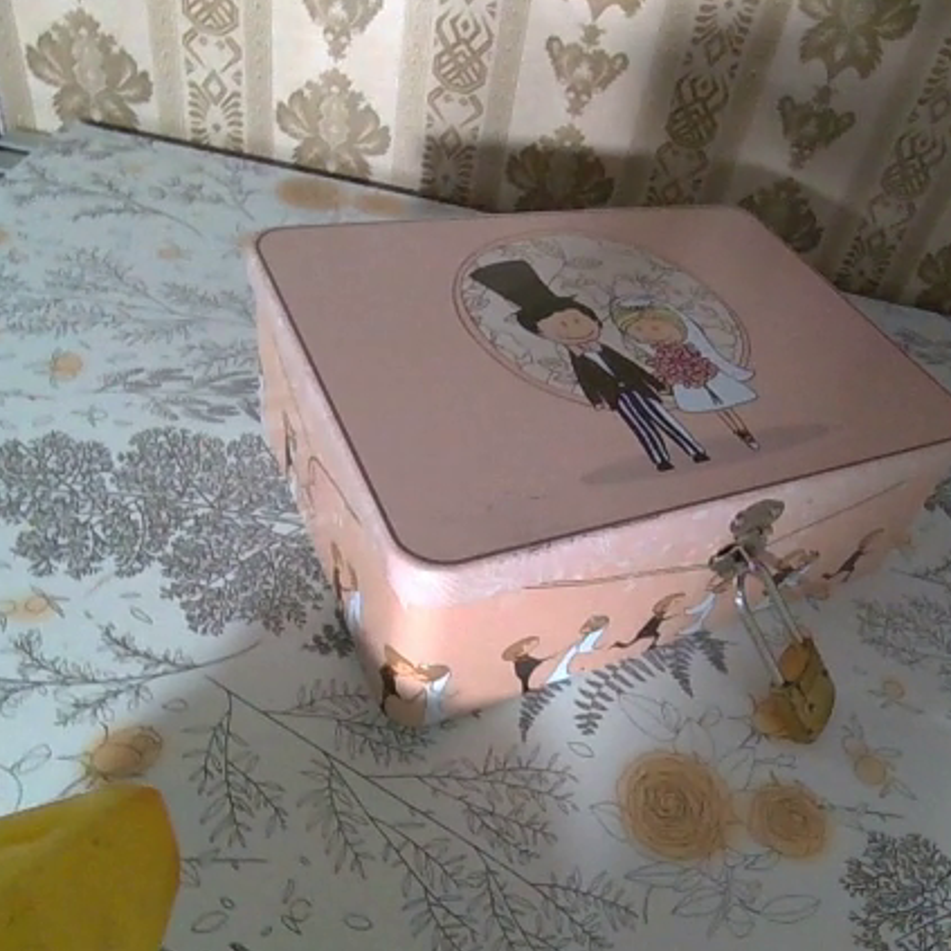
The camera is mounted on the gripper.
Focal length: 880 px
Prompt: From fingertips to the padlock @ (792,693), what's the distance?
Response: About 23.9 cm.

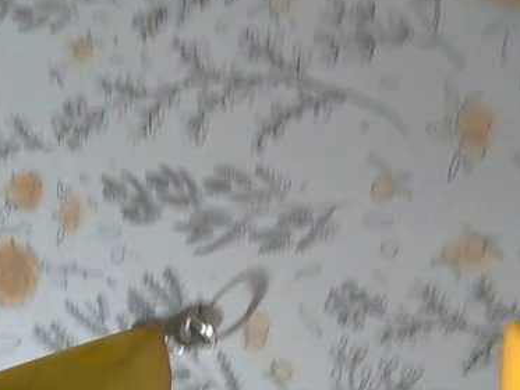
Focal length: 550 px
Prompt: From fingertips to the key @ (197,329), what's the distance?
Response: About 14.3 cm.

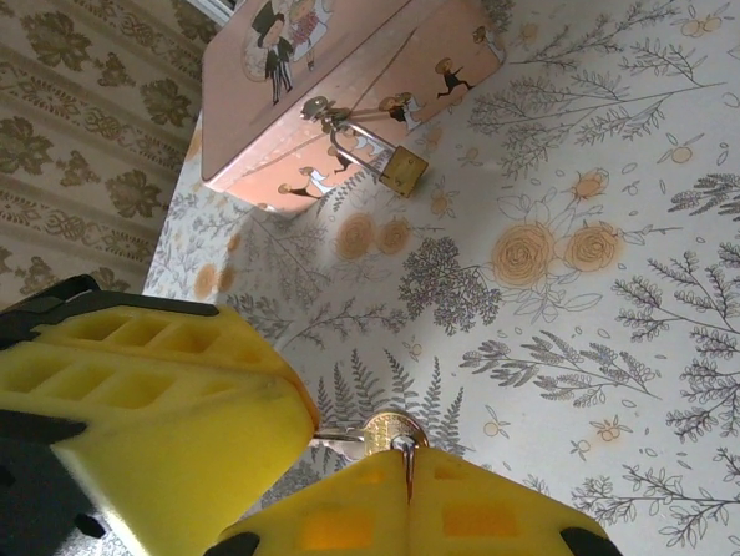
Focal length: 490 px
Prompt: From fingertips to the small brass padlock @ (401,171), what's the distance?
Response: About 27.7 cm.

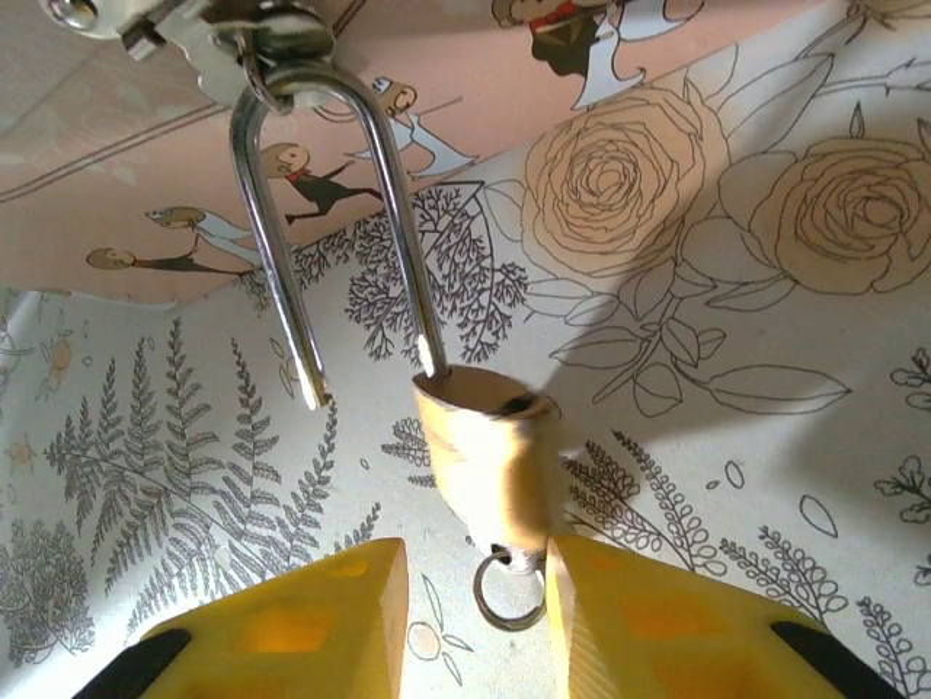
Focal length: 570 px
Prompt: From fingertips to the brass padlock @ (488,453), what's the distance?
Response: About 2.0 cm.

